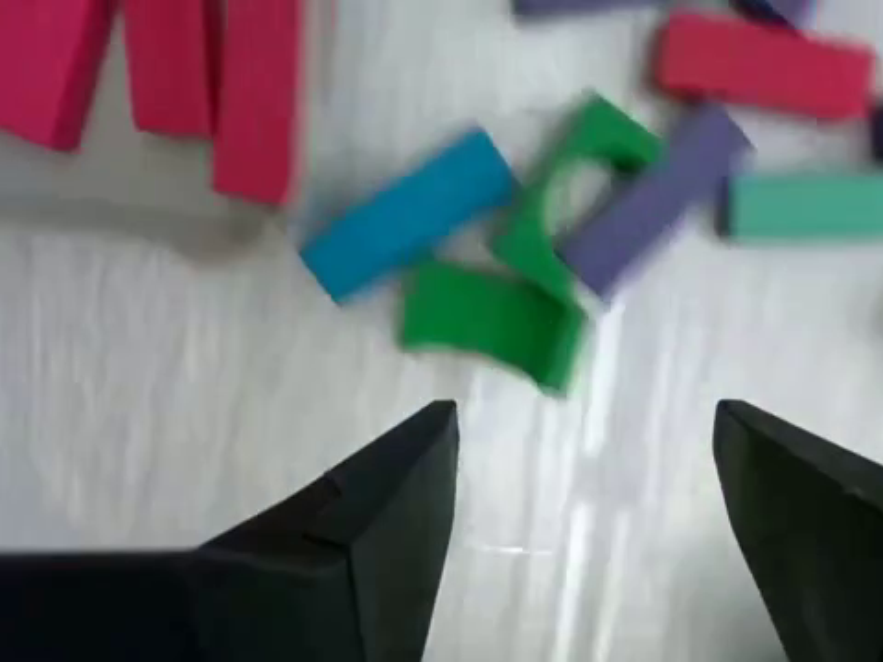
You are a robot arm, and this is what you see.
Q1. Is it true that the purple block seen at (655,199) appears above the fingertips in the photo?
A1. Yes.

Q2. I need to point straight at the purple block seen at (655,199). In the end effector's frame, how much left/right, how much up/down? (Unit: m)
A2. It's 0.036 metres right and 0.025 metres up.

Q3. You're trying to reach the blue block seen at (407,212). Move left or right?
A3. Hmm, left.

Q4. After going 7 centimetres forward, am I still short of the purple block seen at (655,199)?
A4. yes

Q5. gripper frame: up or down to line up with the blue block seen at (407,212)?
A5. Go up.

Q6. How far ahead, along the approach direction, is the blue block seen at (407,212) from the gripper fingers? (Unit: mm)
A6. About 108 millimetres along the axis.

